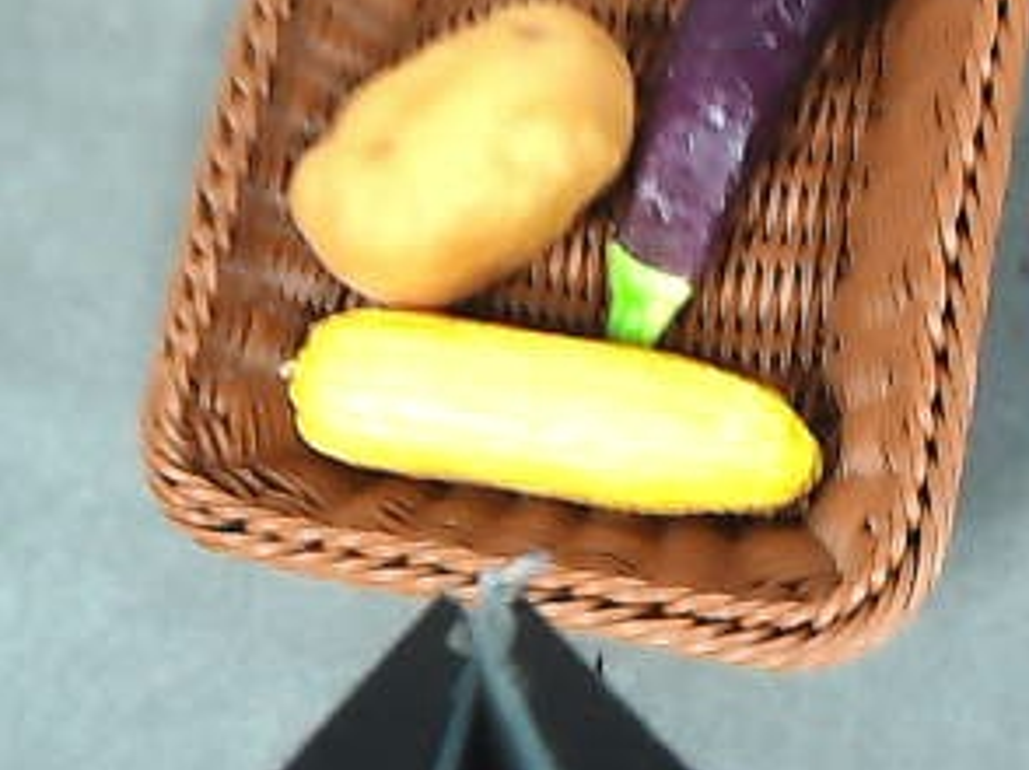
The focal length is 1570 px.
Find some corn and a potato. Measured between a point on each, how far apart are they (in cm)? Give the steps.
Corn: pixel (551, 407), depth ≈ 38.0 cm
Potato: pixel (463, 152), depth ≈ 38.1 cm
Offset across the image ≈ 6.5 cm
Depth offset = 38.1 - 38.0 = 0.1 cm
Distance = √(offset across the image² + depth offset²) = √(6.5² + 0.1²) = 6.5 cm
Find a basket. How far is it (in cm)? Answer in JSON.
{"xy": [946, 85], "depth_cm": 37.4}
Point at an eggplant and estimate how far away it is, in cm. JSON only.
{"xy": [785, 15], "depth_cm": 39.6}
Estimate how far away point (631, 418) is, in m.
0.376
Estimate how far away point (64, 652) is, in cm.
45.2
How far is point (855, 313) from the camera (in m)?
0.393
